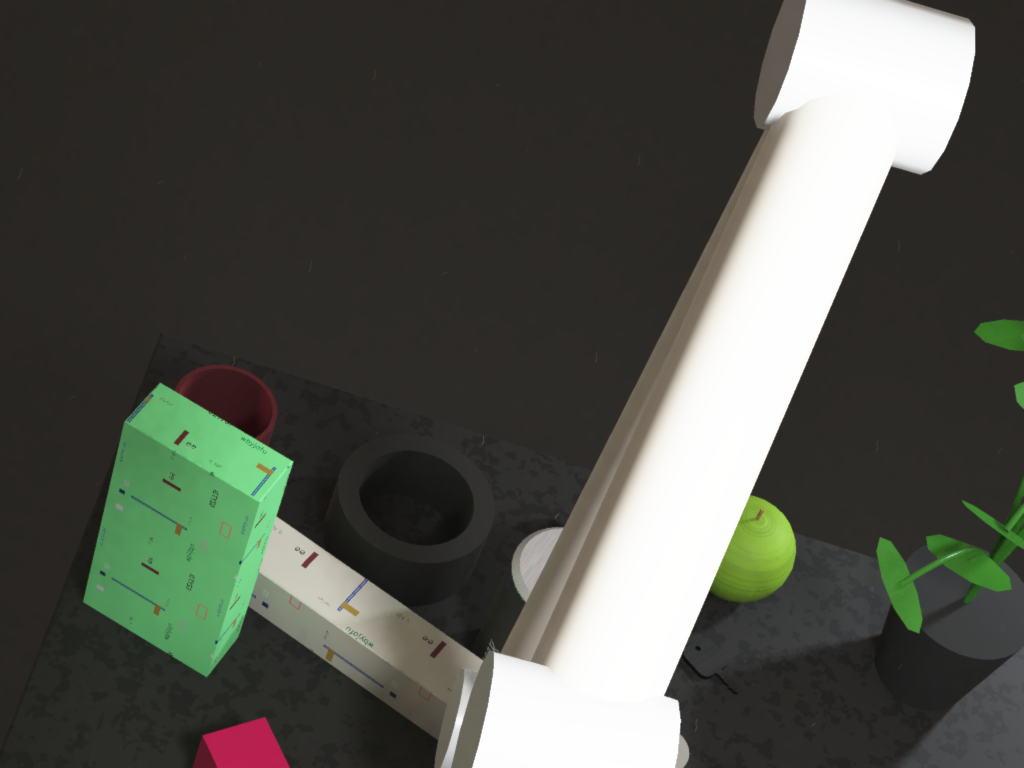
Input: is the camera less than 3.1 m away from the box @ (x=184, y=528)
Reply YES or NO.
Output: YES
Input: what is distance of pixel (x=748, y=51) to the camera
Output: Depth: 3.44 m.
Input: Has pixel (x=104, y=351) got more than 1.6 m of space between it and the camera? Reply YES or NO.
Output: YES
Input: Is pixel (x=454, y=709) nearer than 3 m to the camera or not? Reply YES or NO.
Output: YES
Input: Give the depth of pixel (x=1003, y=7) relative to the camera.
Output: About 3.65 m.
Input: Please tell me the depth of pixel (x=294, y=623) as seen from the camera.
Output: I'd estimate 1.58 m.
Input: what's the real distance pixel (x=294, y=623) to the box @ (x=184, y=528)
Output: About 0.14 m apart.
